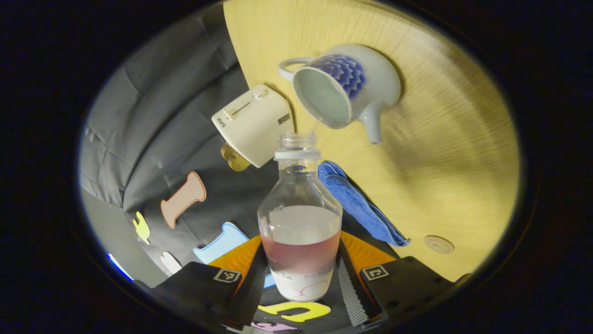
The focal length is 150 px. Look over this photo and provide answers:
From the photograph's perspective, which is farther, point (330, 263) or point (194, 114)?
point (194, 114)

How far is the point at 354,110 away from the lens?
8.9cm

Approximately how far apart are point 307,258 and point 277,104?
12.06 inches

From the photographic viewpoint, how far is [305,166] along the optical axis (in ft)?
0.327

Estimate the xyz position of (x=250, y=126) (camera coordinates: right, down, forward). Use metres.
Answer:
(-0.095, -0.102, 0.285)

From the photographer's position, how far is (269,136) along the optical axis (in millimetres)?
349

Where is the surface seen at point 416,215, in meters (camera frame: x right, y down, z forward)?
(0.261, 0.111, 0.229)

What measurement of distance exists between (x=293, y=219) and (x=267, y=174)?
17.53 inches

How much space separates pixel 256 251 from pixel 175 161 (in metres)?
0.537

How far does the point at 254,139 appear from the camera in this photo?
32.0cm

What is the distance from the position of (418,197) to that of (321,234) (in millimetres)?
231

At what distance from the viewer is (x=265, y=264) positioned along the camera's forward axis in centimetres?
10.0

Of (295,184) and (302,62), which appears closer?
(295,184)

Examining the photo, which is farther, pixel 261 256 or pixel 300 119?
pixel 300 119

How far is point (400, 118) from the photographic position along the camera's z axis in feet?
0.432

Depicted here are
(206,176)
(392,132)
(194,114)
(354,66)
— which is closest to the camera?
(354,66)

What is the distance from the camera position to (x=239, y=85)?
1.296ft

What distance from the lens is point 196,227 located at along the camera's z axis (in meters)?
0.469

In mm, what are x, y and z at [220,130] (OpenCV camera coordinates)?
(-161, -95, 272)

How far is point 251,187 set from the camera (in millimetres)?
510

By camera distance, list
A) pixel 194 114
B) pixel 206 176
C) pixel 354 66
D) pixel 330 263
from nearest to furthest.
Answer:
pixel 354 66
pixel 330 263
pixel 194 114
pixel 206 176

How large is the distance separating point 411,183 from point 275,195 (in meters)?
0.226

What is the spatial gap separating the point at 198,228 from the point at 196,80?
638 mm
